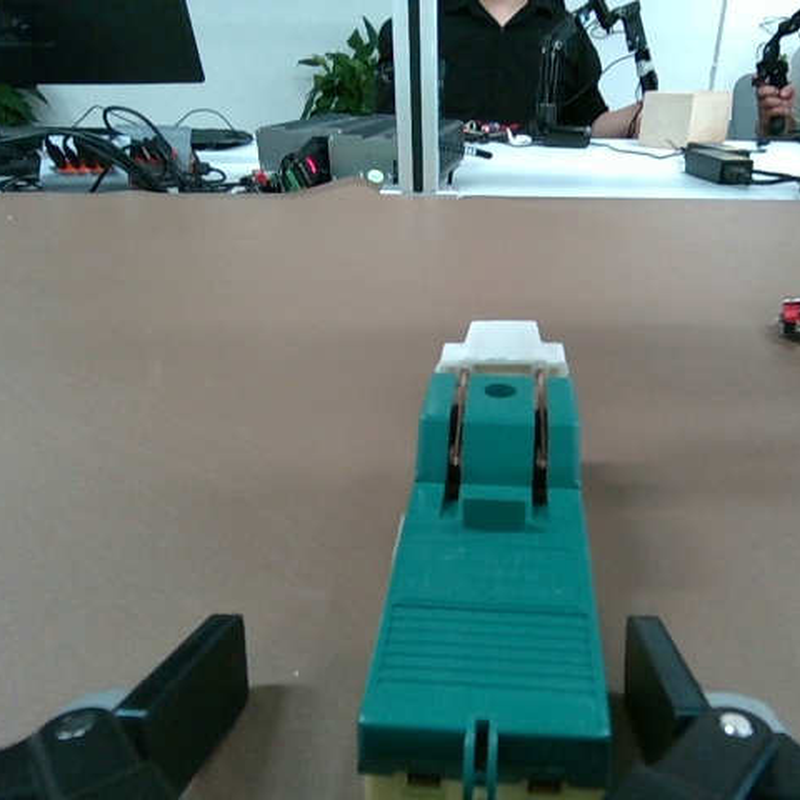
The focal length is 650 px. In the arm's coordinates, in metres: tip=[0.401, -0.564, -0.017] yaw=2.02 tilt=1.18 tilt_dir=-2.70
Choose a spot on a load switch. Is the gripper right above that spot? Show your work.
Load switch: pixel (497, 567)
Going straight down, the gripper lands at: (436, 651)
Offset right in the picture ~ 0.015 m
Offset up in the picture ~ -0.008 m, after correcting for the viewing angle (in raw pixels, the point is above the landing spot)
Picture right, in the arm's axes = (cos(yaw), sin(yaw)) = (cos(2.02), sin(2.02)) = (-0.434, 0.901)
Picture up, in the arm's axes = (-sin(yaw), cos(yaw)) = (-0.901, -0.434)
Move = offset right * picture right + offset up * picture up = 0.015 * (-0.434, 0.901) + (-0.008) * (-0.901, -0.434) = (0.001, 0.017) m
Target = tip + move = (0.401, -0.564) + (0.001, 0.017) = (0.402, -0.547) m
Distance to move = sqrt(0.001**2 + 0.017**2) = 0.017 m
Lined up (within 0.02 m)? 0.017 < 0.02, so yes
